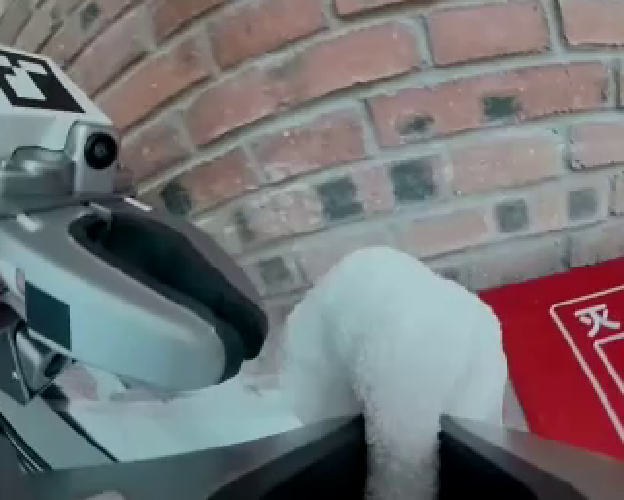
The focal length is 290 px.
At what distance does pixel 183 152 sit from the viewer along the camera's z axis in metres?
0.318

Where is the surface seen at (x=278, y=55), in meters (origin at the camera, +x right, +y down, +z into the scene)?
(-0.038, -0.173, 0.251)

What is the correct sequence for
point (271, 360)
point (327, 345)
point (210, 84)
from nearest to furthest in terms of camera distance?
1. point (327, 345)
2. point (210, 84)
3. point (271, 360)

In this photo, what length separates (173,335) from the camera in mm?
89

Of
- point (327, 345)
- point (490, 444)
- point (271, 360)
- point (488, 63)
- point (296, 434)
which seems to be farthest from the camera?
point (271, 360)

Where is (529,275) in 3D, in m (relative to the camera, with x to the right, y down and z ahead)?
(0.244, 0.026, 0.271)

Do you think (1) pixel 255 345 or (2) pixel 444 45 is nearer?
(1) pixel 255 345

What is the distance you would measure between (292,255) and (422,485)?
0.283m

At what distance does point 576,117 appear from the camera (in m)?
0.191

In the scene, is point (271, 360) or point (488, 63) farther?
point (271, 360)

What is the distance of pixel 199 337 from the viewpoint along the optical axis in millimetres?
91

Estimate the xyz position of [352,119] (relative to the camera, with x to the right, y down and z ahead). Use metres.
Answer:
(0.032, -0.119, 0.259)

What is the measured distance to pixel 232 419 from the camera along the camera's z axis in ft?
1.542

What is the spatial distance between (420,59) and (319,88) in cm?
9.2

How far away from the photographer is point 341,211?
301mm

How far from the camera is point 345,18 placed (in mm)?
222

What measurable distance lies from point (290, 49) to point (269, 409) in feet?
1.590

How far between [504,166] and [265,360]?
40.7 centimetres

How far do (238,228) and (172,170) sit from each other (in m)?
0.099

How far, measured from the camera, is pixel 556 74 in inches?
7.20

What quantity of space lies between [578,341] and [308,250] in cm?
26.9

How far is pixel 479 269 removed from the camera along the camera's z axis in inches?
11.27

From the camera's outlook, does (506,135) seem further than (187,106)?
No
